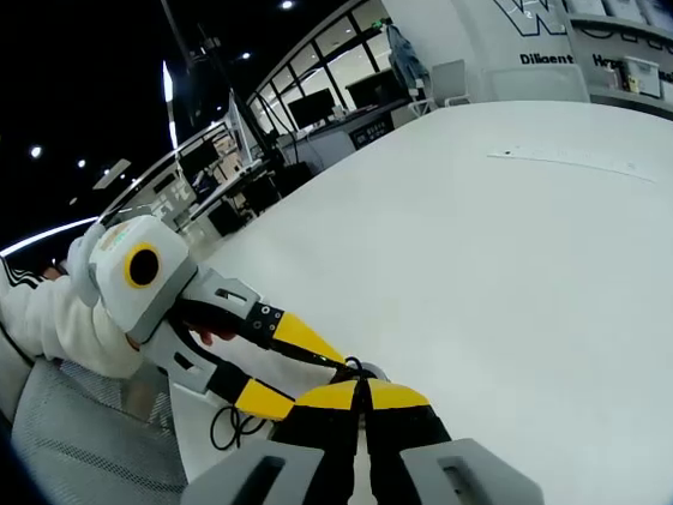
the surface at (562,306) behind the surface at (539,406) (depth): 3.4 centimeters
depth order the surface at (287,82) vs the surface at (200,443) - farther: the surface at (287,82)
the surface at (408,349) depth from viewpoint: 16.0 centimeters
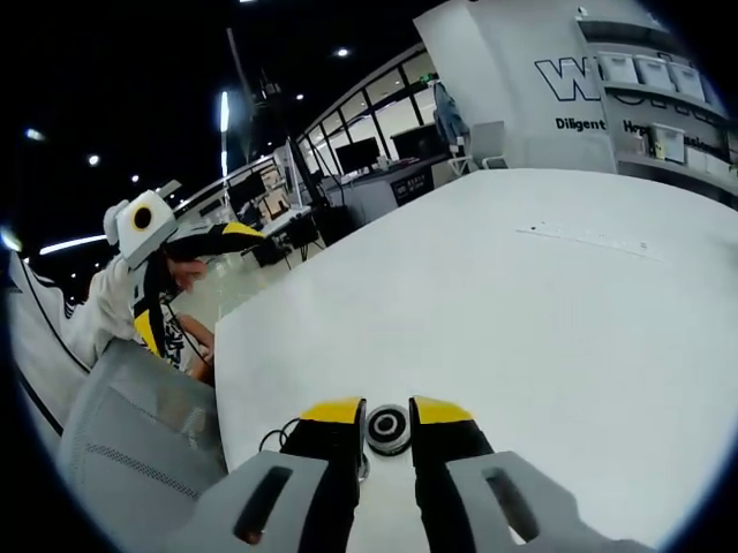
depth order the surface at (495,198) vs the surface at (250,414) - farther: the surface at (495,198)
the surface at (467,342) depth from viewpoint: 23.6 centimeters
